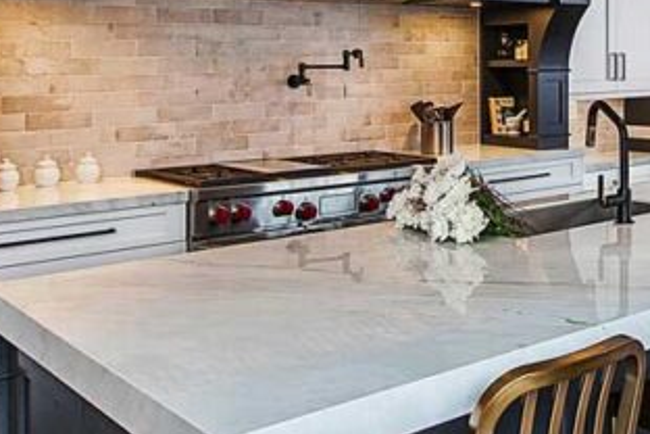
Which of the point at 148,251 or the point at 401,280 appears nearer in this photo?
the point at 401,280

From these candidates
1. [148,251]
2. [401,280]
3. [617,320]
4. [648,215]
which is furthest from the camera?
[148,251]

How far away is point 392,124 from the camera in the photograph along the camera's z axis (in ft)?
17.2

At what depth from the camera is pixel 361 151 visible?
201 inches

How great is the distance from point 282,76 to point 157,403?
3439mm

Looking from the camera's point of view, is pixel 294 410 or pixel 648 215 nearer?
pixel 294 410

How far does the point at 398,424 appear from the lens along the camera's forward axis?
156 cm

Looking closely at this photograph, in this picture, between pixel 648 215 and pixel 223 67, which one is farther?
pixel 223 67

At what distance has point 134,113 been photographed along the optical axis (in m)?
4.49

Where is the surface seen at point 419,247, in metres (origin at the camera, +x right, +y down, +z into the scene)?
(0.24, 0.08, 2.62)

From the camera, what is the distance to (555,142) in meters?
5.24

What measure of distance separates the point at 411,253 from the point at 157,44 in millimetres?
2311

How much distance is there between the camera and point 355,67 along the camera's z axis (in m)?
5.06

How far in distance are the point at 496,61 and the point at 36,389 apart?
3818mm

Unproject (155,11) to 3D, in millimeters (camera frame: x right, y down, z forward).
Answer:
(-699, -869, 4490)

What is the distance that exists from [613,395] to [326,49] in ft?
9.75

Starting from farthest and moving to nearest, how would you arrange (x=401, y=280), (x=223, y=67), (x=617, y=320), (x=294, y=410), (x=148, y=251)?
(x=223, y=67), (x=148, y=251), (x=401, y=280), (x=617, y=320), (x=294, y=410)

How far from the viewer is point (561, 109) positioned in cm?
528

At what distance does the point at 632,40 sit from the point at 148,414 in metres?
4.78

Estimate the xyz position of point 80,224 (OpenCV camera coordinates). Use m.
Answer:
(-0.84, 0.02, 3.79)

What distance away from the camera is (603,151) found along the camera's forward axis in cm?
601

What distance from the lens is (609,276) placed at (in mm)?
2191

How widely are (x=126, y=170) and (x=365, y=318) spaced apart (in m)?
2.74
